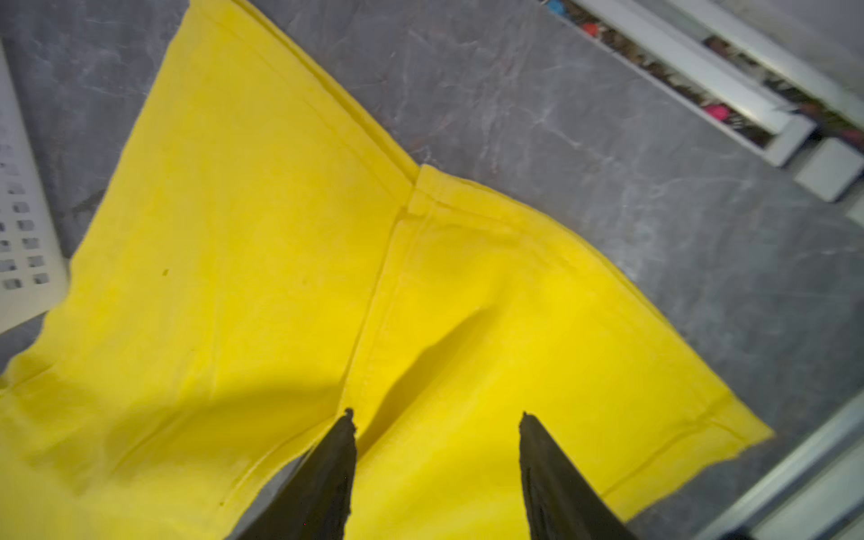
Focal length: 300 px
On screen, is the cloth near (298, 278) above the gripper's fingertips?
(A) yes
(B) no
(A) yes
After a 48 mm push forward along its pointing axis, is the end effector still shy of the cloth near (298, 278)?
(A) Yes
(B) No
(A) Yes
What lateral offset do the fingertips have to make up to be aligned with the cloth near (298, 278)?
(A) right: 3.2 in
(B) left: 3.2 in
(B) left: 3.2 in
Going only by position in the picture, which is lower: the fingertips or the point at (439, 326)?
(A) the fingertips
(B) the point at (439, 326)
(A) the fingertips
